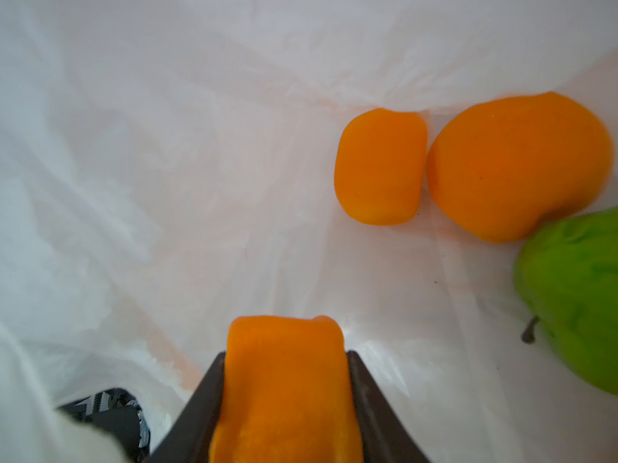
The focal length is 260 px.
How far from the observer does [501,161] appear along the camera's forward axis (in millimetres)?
138

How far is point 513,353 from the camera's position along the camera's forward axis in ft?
0.518

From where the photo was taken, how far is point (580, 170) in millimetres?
124

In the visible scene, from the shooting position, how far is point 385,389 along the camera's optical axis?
0.186m

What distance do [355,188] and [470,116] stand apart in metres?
0.073

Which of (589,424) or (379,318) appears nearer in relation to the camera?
(589,424)

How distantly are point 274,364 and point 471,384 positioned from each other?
0.460ft

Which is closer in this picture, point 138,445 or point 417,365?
point 417,365

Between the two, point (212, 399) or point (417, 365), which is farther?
point (417, 365)

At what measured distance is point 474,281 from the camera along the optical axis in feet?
0.569

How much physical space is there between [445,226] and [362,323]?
0.088 metres

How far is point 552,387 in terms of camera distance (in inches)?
5.83

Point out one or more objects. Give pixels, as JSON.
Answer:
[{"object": "green fruit", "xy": [597, 296]}]

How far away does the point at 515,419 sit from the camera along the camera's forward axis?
15.2cm

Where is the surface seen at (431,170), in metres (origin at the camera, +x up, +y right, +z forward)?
(0.035, 0.072, 0.162)

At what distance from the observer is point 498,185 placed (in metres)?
0.138

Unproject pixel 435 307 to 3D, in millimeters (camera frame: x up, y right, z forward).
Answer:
(-46, 81, 182)

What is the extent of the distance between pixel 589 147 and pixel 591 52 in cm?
9.6
